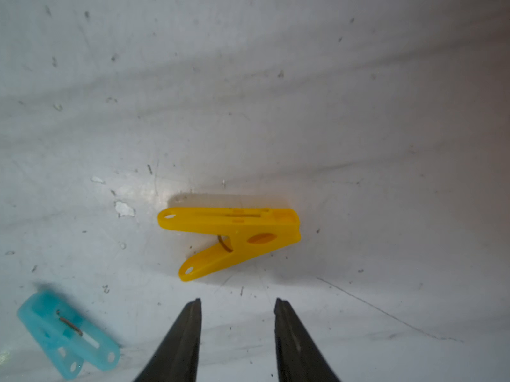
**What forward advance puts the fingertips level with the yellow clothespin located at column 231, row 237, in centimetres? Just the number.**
0.8

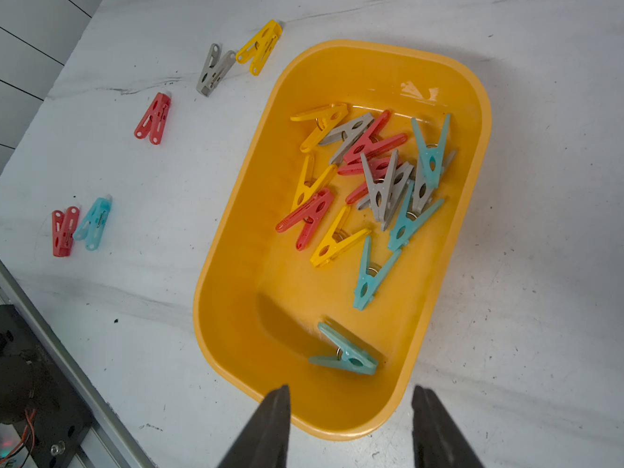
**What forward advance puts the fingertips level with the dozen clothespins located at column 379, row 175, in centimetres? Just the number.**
19.2

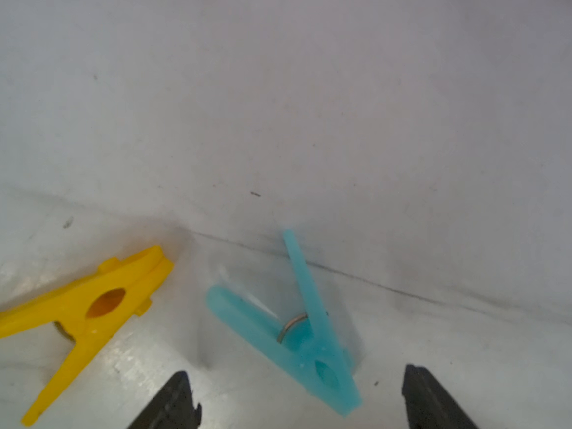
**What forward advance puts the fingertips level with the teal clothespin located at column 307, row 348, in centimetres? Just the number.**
0.9

